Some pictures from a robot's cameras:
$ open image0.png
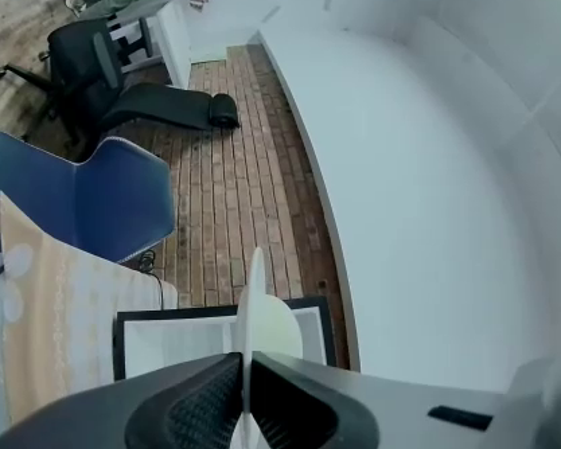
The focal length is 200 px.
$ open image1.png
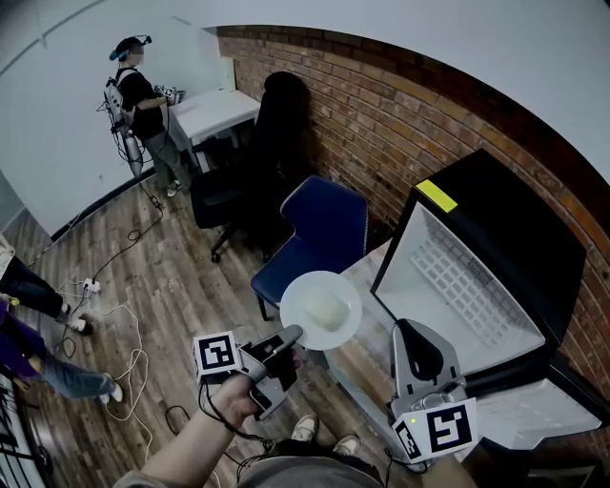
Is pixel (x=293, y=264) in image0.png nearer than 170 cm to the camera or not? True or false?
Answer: true
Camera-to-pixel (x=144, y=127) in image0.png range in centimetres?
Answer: about 115.8 cm
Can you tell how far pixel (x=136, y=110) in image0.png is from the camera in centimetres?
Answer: about 81.0 cm
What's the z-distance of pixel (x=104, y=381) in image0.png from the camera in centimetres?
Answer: about 24.3 cm
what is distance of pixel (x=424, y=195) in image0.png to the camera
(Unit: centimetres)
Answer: about 92.5 cm
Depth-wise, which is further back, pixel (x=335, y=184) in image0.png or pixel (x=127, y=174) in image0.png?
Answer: pixel (x=335, y=184) in image0.png
